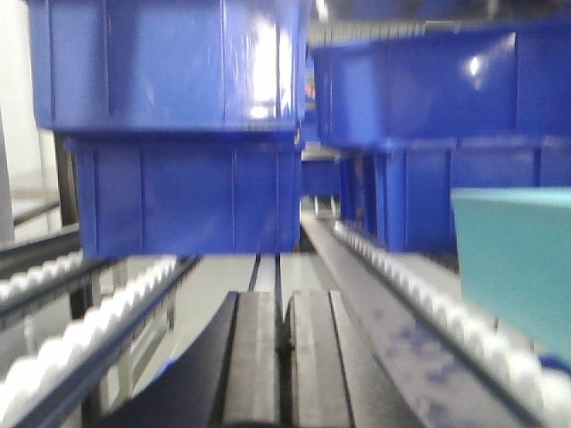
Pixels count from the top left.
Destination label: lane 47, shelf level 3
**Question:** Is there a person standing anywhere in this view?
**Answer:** No, there is no person in view.

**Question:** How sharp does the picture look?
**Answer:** Somewhat soft and blurry.

**Question:** depth from camera for the roller rails at [107, 316]
Tell me briefly.
**Answer:** It's 40 cm away.

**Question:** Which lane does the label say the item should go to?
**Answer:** The label says it should go to lane 47.

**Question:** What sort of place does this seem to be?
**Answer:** It looks like an industrial or storage area with rails lined with white rollers.

